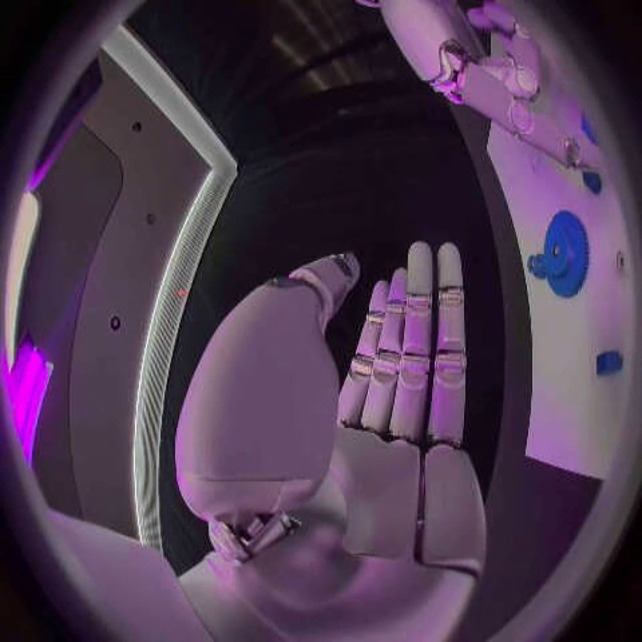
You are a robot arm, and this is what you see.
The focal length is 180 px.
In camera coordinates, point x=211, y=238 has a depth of 1.262 m.
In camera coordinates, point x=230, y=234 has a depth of 1.133 m.
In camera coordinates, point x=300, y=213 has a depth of 0.885 m.
